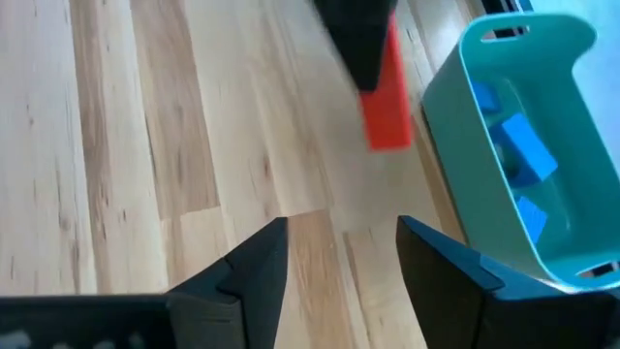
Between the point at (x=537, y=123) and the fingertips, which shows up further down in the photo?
the fingertips

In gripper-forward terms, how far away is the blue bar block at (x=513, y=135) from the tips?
0.175 m

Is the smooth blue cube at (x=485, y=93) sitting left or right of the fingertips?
right

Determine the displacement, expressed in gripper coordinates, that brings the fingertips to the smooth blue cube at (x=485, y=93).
right by 0.154 m; up by 0.024 m; forward by 0.217 m

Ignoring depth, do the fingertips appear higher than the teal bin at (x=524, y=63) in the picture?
no

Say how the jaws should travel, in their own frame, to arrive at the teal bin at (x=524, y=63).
right by 0.191 m; up by 0.051 m; forward by 0.226 m

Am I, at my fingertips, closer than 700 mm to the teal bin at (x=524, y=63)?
yes

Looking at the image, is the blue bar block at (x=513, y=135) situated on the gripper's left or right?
right

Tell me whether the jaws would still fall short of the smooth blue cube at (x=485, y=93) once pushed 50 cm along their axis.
no

